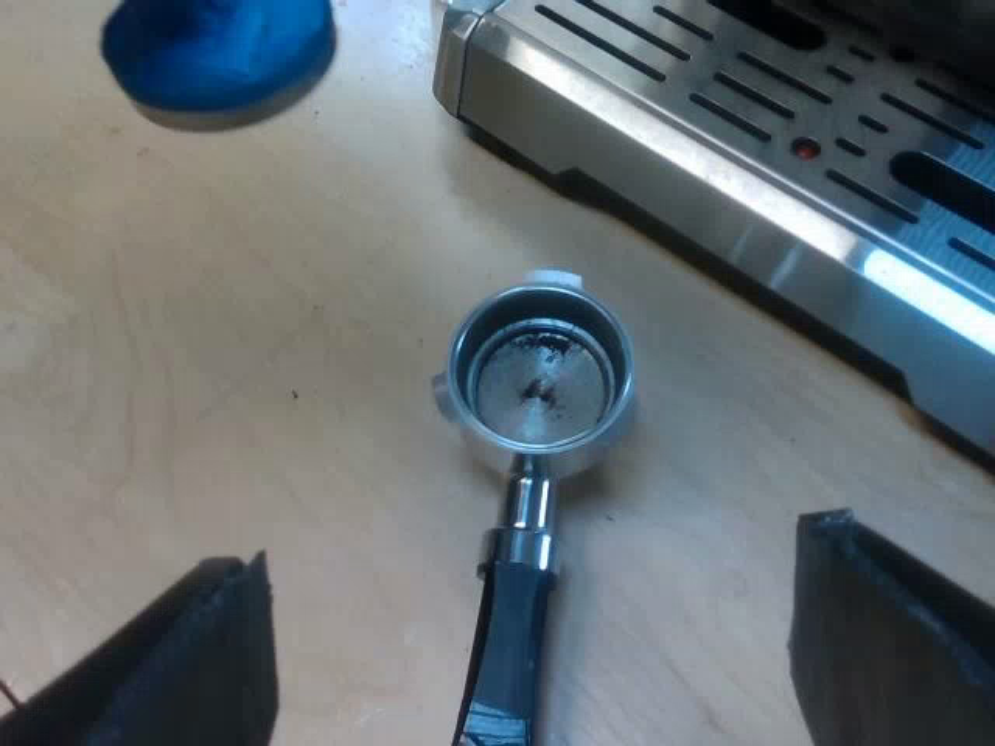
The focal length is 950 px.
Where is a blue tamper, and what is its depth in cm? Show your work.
Location: (216, 55)
Endpoints: (104, 55), (331, 55)
Size in pixels = 331 - 104 = 227 px
Real size ≈ 4.7 cm
Depth = focal length · real size / size in pixels = 950 · 4.7 / 227 = 19.7 cm
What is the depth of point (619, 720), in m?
0.303
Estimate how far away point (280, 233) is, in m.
0.410
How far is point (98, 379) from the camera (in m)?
0.374
